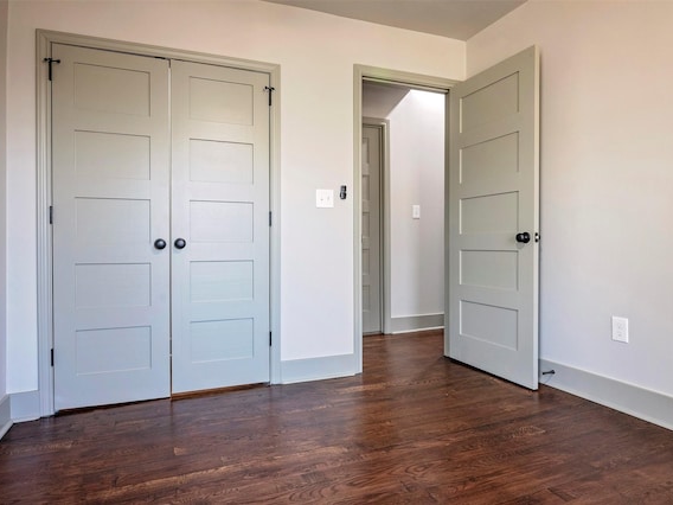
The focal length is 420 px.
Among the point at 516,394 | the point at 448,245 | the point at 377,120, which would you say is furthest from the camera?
the point at 377,120

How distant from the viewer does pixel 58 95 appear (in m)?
2.12

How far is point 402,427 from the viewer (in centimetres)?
199

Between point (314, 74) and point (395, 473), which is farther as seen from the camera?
point (314, 74)

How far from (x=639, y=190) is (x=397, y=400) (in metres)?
1.62

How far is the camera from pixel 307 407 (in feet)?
7.35

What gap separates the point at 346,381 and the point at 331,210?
1.10 m

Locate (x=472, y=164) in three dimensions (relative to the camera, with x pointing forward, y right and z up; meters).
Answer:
(2.93, 0.94, 0.61)

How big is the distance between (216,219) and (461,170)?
5.75 feet

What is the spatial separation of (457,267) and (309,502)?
81.2 inches

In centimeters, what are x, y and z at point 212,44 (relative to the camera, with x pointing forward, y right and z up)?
(242, -72, 121)

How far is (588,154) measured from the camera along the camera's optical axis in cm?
233

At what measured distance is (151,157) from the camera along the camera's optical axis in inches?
90.4

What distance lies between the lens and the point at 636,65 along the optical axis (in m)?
2.10

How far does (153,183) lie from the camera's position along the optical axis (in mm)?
2302

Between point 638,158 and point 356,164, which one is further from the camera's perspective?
point 356,164

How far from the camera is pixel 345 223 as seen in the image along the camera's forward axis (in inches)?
109

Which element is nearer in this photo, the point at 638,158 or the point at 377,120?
the point at 638,158

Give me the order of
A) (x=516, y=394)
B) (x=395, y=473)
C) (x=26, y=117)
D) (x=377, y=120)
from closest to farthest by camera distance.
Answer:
1. (x=395, y=473)
2. (x=26, y=117)
3. (x=516, y=394)
4. (x=377, y=120)

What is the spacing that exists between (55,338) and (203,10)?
1988mm

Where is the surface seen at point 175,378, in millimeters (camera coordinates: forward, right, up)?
(2379, -922, -723)

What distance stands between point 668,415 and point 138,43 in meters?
3.24

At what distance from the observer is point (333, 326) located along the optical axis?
2.75m
